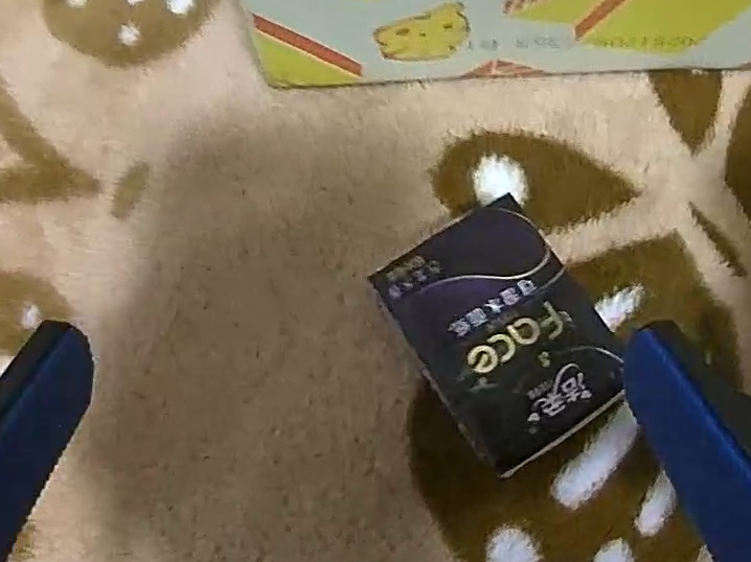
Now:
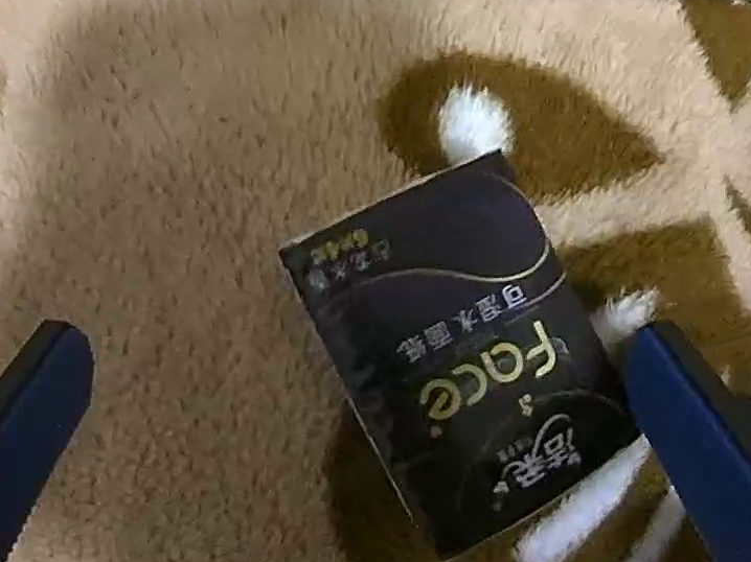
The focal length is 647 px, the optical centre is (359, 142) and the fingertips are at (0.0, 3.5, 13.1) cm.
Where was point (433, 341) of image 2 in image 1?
[474, 321]
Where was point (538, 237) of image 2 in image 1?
[541, 246]
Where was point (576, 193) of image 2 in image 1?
[576, 223]
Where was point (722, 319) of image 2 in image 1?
[698, 308]
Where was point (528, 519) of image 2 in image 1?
[559, 446]
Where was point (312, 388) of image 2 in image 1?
[396, 368]
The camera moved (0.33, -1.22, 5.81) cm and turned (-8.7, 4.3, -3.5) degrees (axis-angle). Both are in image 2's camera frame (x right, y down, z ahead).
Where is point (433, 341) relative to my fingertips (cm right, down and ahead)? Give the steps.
Match in image 1: (474, 321)
Lens distortion: small
Without the rotation = (474, 321) rotated by (8.7, -4.3, 3.5) degrees = (414, 222)
Shift in y = 222 - 341 = -119 px
Pixels from centre = 222 - 142 = 80 px
Depth = (focal length * move down - pixels from centre * move ahead) / shift = (647 * (-1.22) - 80 * 5.81) / (-119) = (-789.34 - 464.8) / (-119) = -1254.14 / (-119) = 10.5 cm
Right of the camera ≈ 1.3 cm
Down from the camera ≈ 3.4 cm
Offset = (right, down, depth) - fingertips = (1.3, 3.4, 10.5) - (0.0, 3.5, 13.1) = (1.3, -0.1, -2.6) cm
Between the fingers? yes
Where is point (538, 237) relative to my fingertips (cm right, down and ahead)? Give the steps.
Match in image 1: (541, 246)
Lens distortion: small
Without the rotation = (541, 246) rotated by (8.7, -4.3, 3.5) degrees = (484, 155)
Shift in y = 155 - 237 = -82 px
Pixels from centre = 155 - 142 = 13 px
Depth = (focal length * move down - pixels from centre * move ahead) / shift = (647 * (-1.22) - 13 * 5.81) / (-82) = (-789.34 - 75.53) / (-82) = -864.87 / (-82) = 10.5 cm
Right of the camera = (x - centre x) * depth / focal length = (538 - 359) * 10.5 / 647 = 2.9 cm
Down from the camera = (y - centre y) * depth / focal length = (237 - 142) * 10.5 / 647 = 1.5 cm
Offset = (right, down, depth) - fingertips = (2.9, 1.5, 10.5) - (0.0, 3.5, 13.1) = (2.9, -2.0, -2.6) cm
Between the fingers? no
